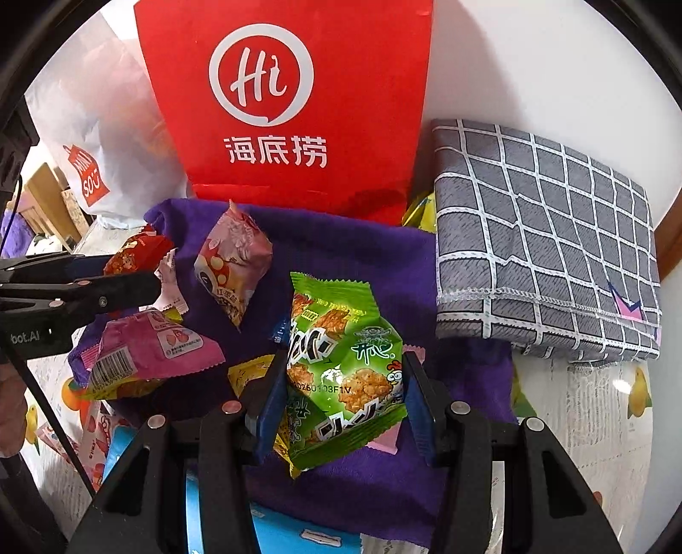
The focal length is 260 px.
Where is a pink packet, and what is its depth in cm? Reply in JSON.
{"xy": [235, 255], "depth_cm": 17.5}
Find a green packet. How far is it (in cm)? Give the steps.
Position in the image: (344, 368)
Edges: (287, 371), (401, 371)
Size in the image = 401 - 287 = 114 px
Actual size ≈ 4.5 cm
Distance from the camera = focal length × actual size / size in the image = 260 × 4.5 / 114 = 10.3 cm
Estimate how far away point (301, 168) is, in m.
0.195
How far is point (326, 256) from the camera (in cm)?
22.8
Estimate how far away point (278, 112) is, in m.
0.154
